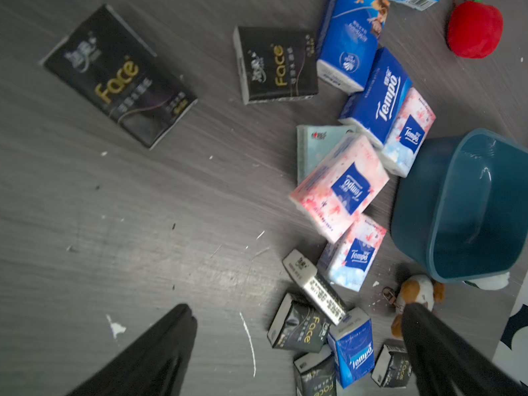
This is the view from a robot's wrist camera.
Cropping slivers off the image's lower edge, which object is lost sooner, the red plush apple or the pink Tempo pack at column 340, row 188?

the pink Tempo pack

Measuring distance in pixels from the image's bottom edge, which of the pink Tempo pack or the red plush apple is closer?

the pink Tempo pack

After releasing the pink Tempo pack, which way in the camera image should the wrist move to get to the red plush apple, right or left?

right

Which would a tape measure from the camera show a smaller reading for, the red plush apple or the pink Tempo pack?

the pink Tempo pack

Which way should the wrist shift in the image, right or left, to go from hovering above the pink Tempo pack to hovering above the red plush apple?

right

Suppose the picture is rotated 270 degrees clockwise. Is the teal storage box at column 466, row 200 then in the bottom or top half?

top

